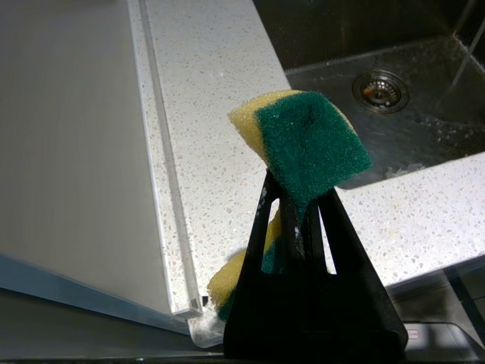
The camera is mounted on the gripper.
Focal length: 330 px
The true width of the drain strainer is 11.4 cm.
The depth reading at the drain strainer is 67.5 cm.
